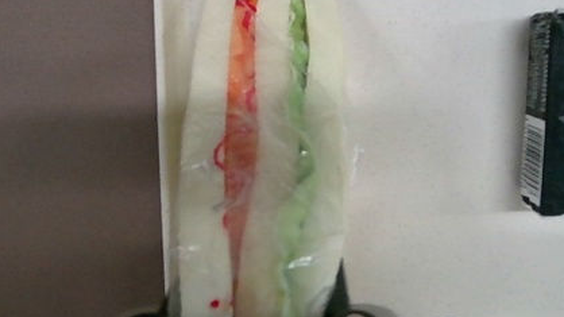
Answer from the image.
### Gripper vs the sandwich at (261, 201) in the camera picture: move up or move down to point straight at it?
up

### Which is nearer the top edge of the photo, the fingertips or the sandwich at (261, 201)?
the sandwich at (261, 201)

